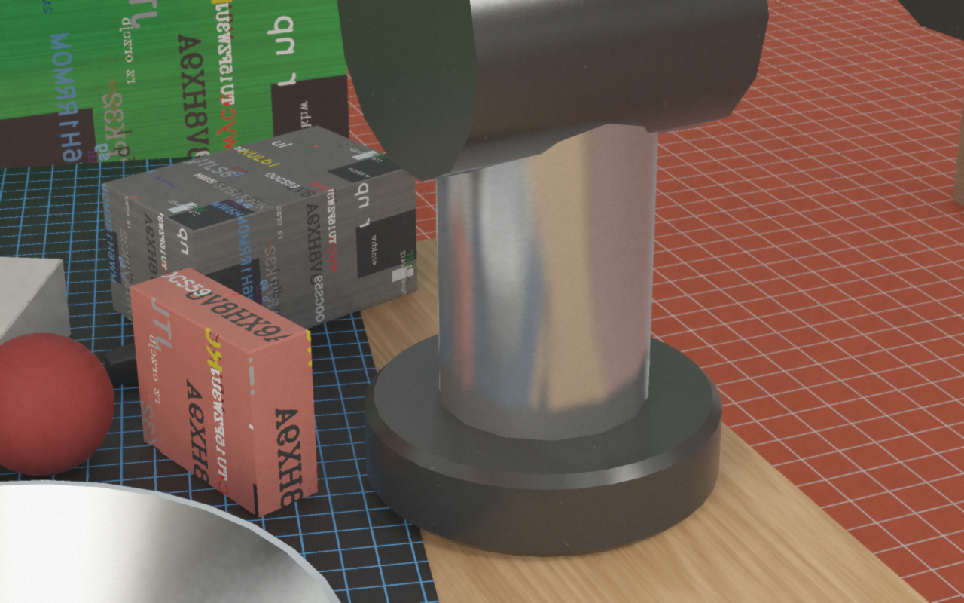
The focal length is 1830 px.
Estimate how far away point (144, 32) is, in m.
1.144
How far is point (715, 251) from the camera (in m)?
2.492
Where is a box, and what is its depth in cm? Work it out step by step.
Location: (226, 389)
Endpoints: (217, 283), (237, 503)
Apparent size = √((237 - 217)² + (503 - 283)²) = 221 px
True size ≈ 8.7 cm
Depth = focal length · true size / apparent size = 1830 · 8.7 / 221 = 72.0 cm
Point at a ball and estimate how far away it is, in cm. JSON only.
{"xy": [51, 404], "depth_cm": 70.3}
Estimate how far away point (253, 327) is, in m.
0.693
